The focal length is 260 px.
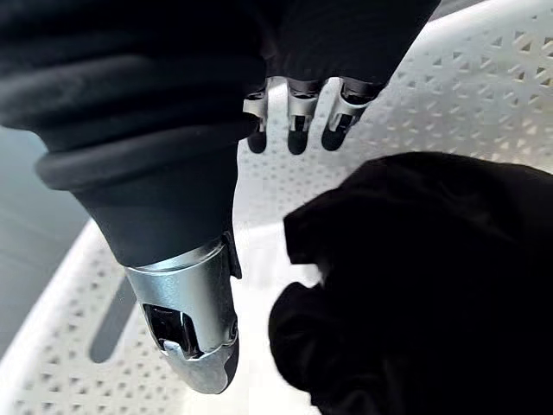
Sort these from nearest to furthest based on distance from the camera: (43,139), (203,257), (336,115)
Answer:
(43,139)
(203,257)
(336,115)

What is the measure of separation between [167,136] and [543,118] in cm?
21.6

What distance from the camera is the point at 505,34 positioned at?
0.435ft

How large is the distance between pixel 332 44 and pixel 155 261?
0.065 metres

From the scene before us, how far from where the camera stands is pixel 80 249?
0.592 ft

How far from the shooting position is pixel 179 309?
0.072 meters

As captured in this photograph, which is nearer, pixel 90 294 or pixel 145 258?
pixel 145 258

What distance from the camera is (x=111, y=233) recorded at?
0.060m

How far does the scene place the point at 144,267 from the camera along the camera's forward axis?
0.066 meters

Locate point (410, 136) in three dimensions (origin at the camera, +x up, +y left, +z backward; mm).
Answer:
(59, -103, -190)

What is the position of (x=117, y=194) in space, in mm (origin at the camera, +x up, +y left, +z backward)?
(5, 30, -52)

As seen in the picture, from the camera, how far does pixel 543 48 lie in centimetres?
13.1

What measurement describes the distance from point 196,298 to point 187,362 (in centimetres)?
2.6

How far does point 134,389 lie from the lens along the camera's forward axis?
7.48 inches

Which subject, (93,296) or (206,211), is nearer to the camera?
(206,211)

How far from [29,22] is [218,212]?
4.3cm

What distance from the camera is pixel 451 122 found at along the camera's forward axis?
17.5 centimetres

